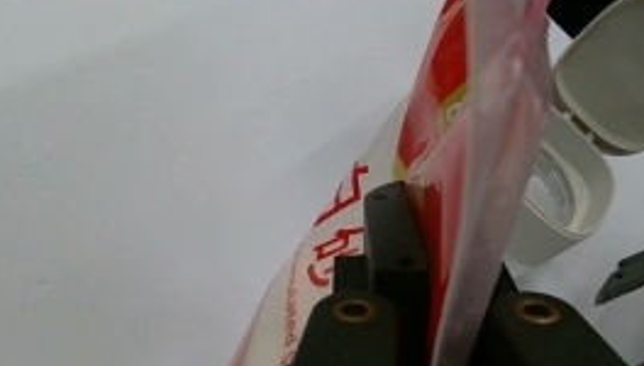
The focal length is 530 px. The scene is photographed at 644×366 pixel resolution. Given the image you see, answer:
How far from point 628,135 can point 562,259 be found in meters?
0.124

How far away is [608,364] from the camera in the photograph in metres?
0.061

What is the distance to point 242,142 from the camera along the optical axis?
1.083 ft

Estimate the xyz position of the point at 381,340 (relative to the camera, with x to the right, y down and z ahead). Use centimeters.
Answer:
(0.8, 2.1, 7.0)

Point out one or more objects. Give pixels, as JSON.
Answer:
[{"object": "pouch", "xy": [489, 111]}]

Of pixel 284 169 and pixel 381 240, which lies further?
pixel 284 169

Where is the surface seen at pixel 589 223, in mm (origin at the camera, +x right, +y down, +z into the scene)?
(140, 21, 266)

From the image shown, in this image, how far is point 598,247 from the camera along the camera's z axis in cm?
39.8

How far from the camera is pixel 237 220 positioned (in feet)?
0.991

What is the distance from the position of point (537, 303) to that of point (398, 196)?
4.8 cm

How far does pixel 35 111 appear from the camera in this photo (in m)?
0.293

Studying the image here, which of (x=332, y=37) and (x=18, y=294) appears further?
(x=332, y=37)

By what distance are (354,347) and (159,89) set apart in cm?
28.9

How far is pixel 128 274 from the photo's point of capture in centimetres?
26.6

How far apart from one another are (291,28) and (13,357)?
0.273 metres

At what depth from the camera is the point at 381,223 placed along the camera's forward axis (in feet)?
0.329

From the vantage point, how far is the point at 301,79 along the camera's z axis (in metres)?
0.374

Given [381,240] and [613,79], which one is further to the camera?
[613,79]
